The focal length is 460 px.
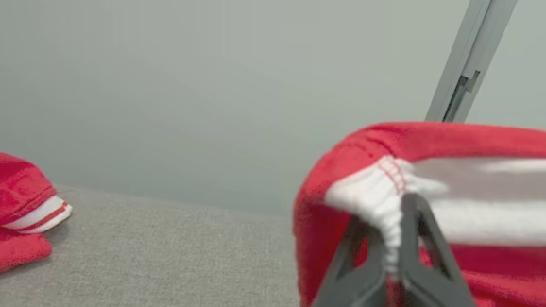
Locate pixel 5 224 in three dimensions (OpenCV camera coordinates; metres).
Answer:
(-0.157, 0.043, 0.324)

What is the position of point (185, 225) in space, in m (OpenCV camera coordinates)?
(-0.067, 0.058, 0.399)

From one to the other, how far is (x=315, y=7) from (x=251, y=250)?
0.369 metres

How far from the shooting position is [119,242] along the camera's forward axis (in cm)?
36.4

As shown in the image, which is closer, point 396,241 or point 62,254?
point 396,241

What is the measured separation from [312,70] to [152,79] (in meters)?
0.206

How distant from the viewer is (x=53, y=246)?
0.346 meters

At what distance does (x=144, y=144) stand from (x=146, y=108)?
55 mm

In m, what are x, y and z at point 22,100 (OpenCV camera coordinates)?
(-0.308, -0.065, 0.688)

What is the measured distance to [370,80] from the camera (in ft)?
2.175

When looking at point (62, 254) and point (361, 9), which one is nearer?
point (62, 254)

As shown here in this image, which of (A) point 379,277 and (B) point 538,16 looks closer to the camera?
(A) point 379,277

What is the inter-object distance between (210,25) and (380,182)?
1.904 feet

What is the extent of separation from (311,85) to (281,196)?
0.597 ft

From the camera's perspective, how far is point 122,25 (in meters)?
0.645

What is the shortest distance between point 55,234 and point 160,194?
0.381 m

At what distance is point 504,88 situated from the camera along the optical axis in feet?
2.191

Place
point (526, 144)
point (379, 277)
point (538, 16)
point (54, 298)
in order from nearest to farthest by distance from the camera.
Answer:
point (379, 277), point (526, 144), point (54, 298), point (538, 16)

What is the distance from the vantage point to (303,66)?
65.7 centimetres

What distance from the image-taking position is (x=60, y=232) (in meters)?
0.364

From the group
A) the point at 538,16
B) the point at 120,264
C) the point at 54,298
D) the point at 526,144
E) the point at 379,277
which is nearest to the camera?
the point at 379,277

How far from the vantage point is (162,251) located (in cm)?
36.0

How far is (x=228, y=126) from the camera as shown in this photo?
696 mm
